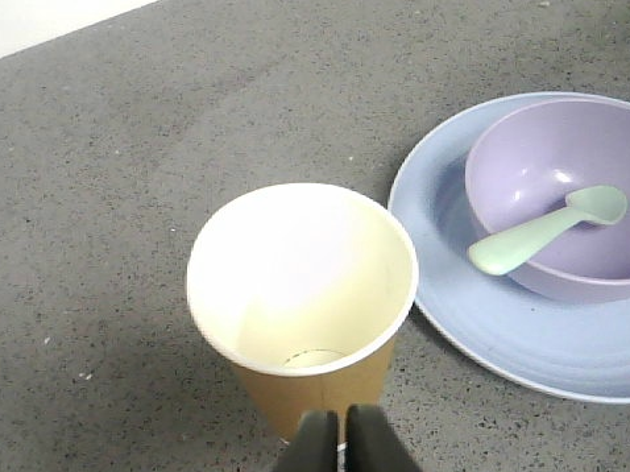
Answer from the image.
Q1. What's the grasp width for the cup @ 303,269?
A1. 0.089 meters

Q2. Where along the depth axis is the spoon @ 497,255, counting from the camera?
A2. 0.315 meters from the camera.

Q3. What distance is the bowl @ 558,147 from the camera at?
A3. That's 0.408 meters.

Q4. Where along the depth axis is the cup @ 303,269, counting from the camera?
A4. Looks like 0.296 meters.

